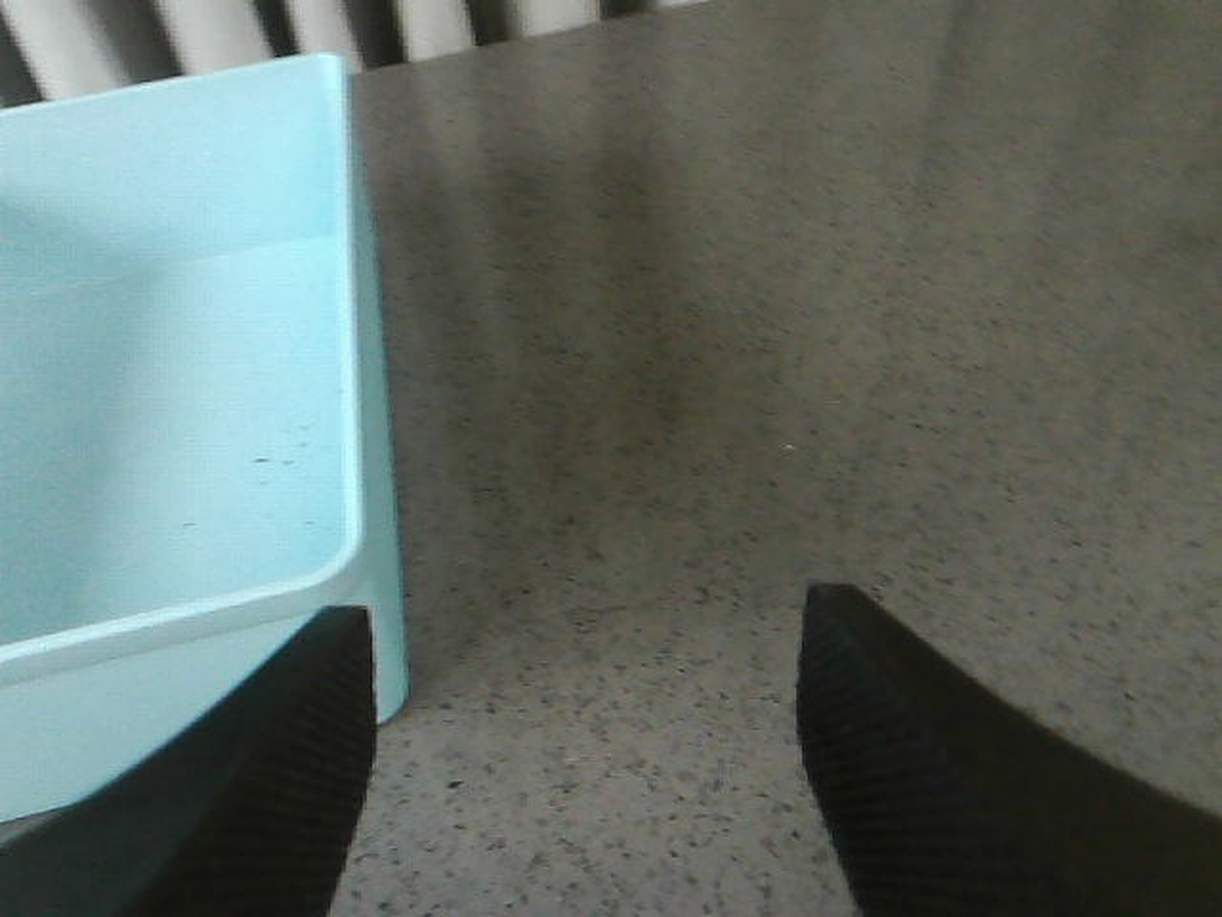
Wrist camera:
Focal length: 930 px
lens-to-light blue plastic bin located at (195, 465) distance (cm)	41.9
